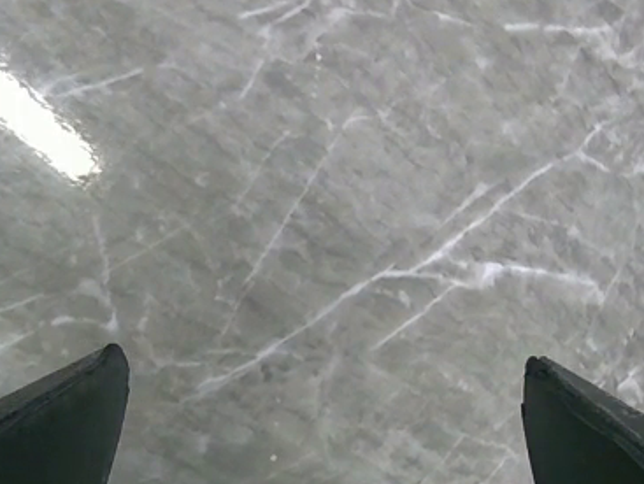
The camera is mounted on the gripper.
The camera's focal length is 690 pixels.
Give me the depth of the point at x=376, y=0. Tell me briefly.
Estimated at 33 cm.

What's the camera depth reading for the point at x=453, y=188? Tell me briefly.
Approximately 35 cm.

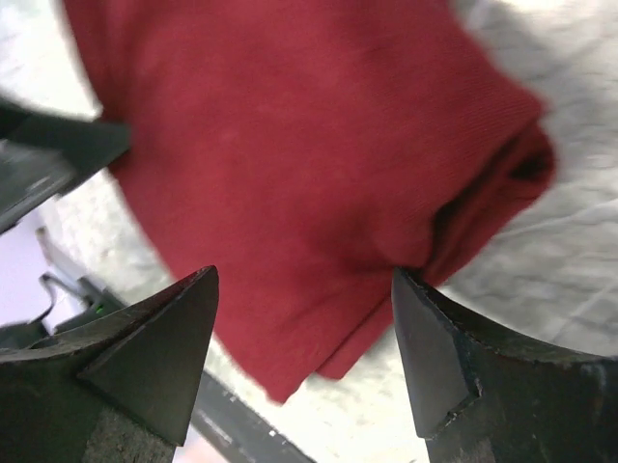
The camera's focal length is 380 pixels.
Give me the depth of the point at x=582, y=77. Tell me briefly.
Estimated at 10 cm.

What's the camera depth reading for the point at x=50, y=248? Tell me briefly.
Approximately 65 cm.

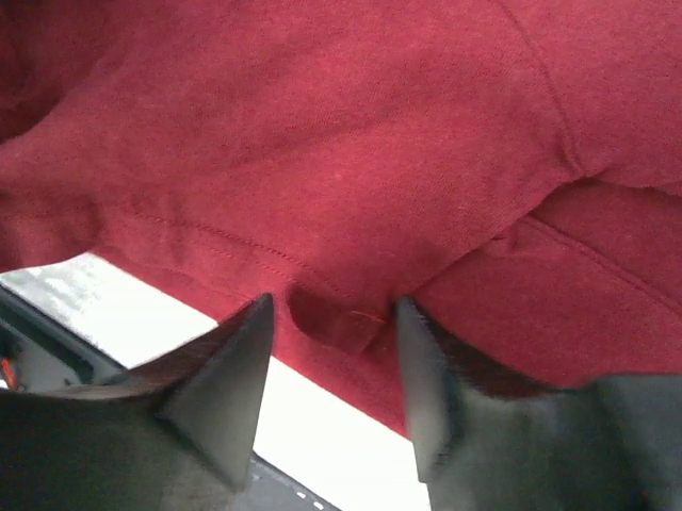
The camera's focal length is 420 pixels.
Give me the depth of the point at x=206, y=425. Tell me briefly.
Estimated at 8 cm.

What's the camera depth reading for the point at x=71, y=219? Tell me briefly.
Approximately 16 cm.

